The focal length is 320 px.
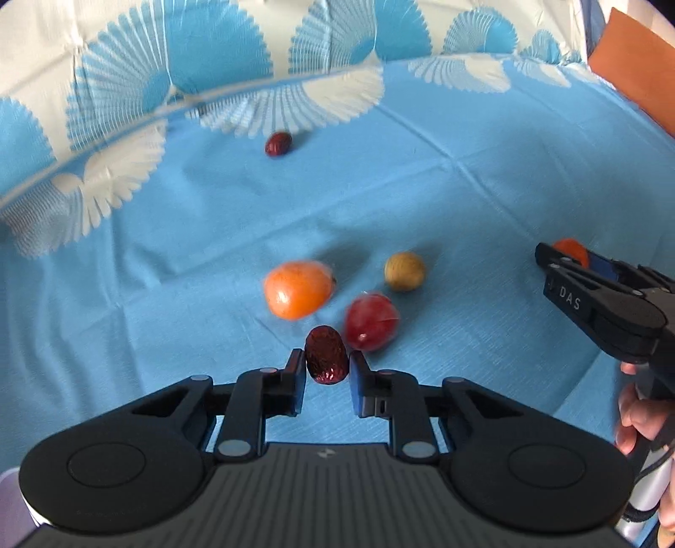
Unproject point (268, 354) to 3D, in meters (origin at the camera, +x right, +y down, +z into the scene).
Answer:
(-0.035, 0.043, 0.178)

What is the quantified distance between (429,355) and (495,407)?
3.83 inches

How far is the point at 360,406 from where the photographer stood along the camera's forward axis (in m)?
0.104

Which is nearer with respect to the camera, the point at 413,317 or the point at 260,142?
the point at 413,317

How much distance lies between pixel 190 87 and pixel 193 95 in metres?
0.013

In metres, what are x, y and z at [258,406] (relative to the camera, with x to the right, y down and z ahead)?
(-0.019, 0.034, 0.079)

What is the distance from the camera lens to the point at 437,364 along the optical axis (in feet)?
0.559

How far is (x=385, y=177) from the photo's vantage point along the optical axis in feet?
0.844

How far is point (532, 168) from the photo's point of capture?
270 millimetres

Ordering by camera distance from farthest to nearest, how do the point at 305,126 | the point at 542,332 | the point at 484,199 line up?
the point at 305,126 → the point at 484,199 → the point at 542,332

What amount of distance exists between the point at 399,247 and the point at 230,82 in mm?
308

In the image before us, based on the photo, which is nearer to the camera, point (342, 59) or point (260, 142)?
point (260, 142)

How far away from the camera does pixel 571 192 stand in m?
0.254

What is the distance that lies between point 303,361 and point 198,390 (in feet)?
0.189

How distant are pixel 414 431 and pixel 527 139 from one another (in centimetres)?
39.0

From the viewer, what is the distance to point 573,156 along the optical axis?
11.50 inches

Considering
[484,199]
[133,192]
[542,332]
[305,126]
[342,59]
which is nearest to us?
[542,332]

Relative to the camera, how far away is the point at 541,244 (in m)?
0.201

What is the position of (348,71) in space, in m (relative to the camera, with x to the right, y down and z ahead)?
(0.027, -0.298, 0.373)

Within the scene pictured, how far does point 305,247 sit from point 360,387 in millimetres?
131

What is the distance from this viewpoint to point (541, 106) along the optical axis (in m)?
0.364

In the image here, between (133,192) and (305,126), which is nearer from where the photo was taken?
(133,192)

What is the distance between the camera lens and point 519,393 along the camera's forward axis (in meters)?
0.156
